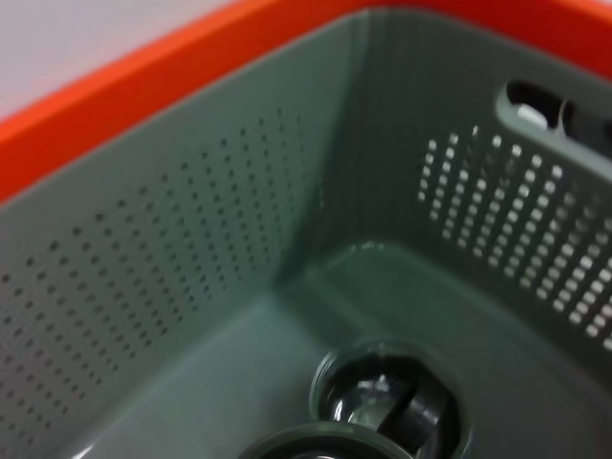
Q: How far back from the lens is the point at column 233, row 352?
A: 0.352 m
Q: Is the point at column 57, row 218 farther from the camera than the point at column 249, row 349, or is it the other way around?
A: the point at column 249, row 349
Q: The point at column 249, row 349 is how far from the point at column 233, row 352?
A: 0.009 m
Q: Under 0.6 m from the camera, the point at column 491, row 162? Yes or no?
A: yes
